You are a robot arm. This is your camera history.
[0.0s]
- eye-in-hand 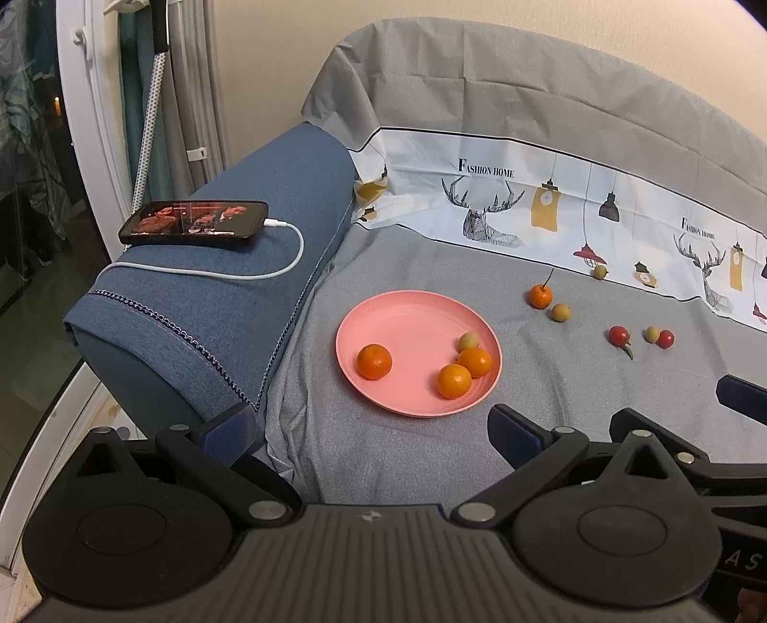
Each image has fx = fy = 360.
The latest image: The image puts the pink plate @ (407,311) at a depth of 0.488 meters.
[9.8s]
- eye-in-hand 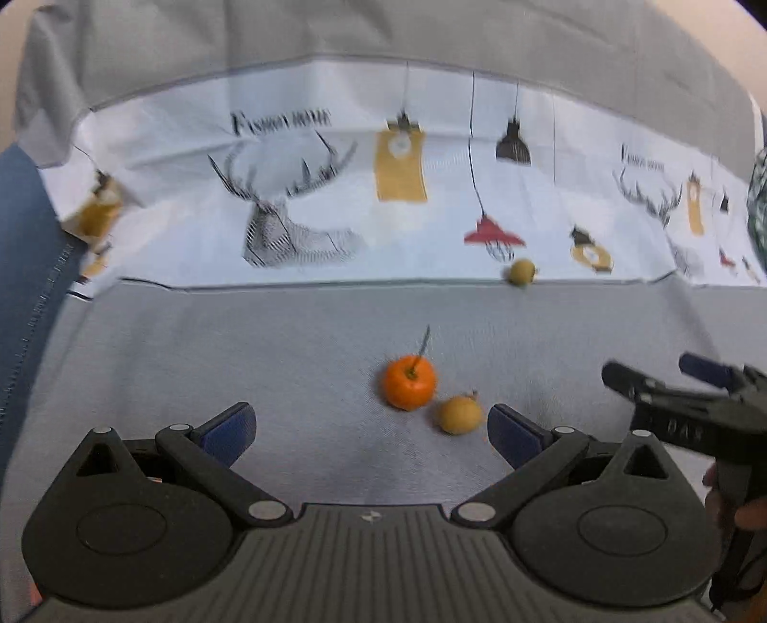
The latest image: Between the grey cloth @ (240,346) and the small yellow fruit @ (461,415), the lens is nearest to the small yellow fruit.
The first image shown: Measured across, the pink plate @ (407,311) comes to 0.202 meters.
